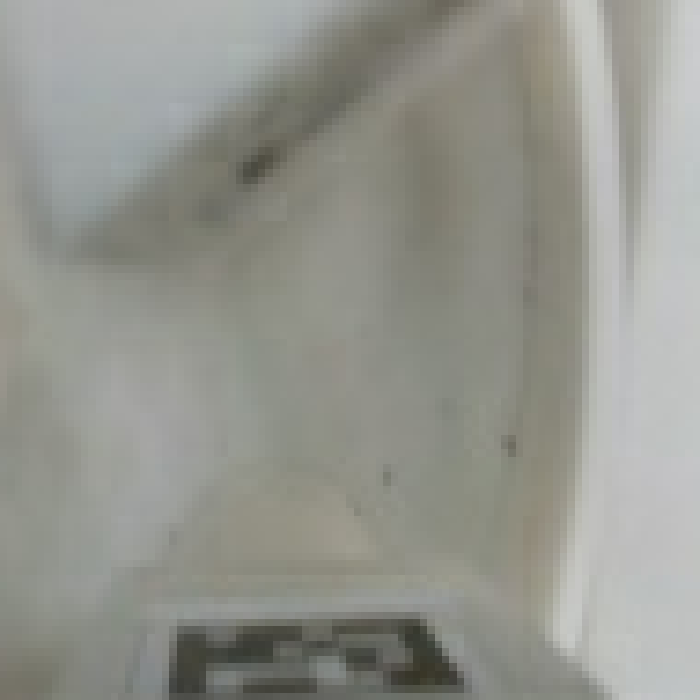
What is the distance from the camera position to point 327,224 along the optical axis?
0.136 m

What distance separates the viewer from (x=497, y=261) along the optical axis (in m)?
0.137

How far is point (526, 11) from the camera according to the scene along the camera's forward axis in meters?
0.131

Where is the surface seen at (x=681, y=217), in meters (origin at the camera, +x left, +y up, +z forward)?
(-0.032, 0.007, 0.119)

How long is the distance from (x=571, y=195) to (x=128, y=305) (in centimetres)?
5.0

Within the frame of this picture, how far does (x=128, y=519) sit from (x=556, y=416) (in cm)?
5.0

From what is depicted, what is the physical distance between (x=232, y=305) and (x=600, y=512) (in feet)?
0.143

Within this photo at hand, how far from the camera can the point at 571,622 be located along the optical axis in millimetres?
124

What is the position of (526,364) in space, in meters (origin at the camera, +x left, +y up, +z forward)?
(-0.020, -0.001, 0.136)

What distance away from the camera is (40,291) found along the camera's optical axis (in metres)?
0.133

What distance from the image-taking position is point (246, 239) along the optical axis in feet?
0.444

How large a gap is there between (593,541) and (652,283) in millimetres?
16

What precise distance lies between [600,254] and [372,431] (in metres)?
0.031

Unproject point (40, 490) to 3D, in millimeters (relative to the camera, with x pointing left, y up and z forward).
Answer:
(37, -9, 135)

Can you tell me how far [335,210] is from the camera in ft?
0.446

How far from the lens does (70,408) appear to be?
135 millimetres

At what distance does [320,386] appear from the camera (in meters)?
0.138
